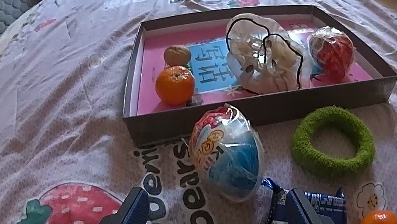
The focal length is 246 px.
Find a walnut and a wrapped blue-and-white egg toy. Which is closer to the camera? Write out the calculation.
Walnut: at (177, 54), depth ≈ 28.5 cm
Wrapped blue-and-white egg toy: at (227, 159), depth ≈ 15.0 cm
Comparison: 15.0 < 28.5
Closer to the camera: wrapped blue-and-white egg toy
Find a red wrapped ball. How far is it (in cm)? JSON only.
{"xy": [333, 51], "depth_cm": 24.6}
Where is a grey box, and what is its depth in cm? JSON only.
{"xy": [263, 115], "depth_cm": 22.5}
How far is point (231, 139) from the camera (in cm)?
15.5
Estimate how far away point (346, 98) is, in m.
0.234
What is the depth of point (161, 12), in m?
0.433
